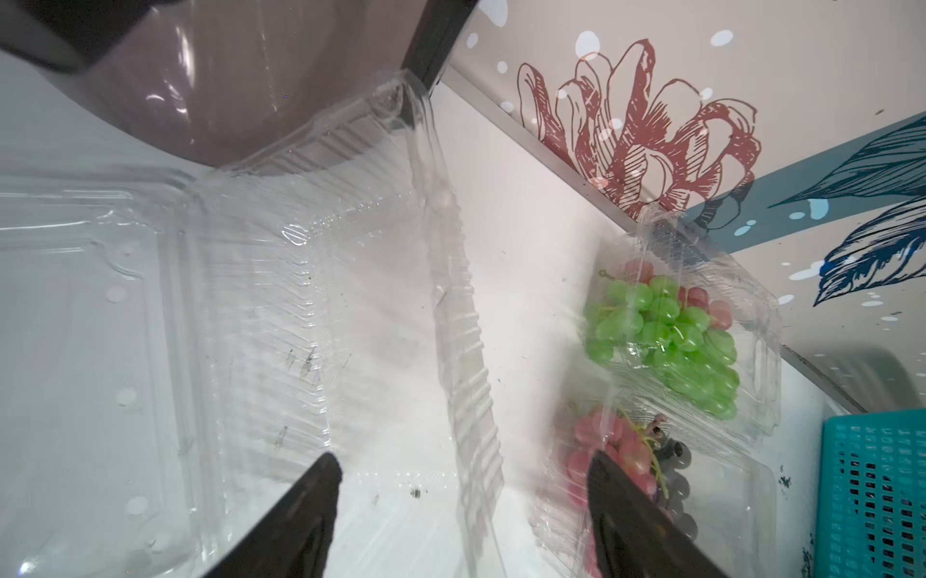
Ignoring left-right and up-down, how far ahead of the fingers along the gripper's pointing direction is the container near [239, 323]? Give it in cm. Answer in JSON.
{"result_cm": 8.2}
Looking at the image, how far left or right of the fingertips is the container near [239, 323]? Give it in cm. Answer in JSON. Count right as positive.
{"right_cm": -11.7}
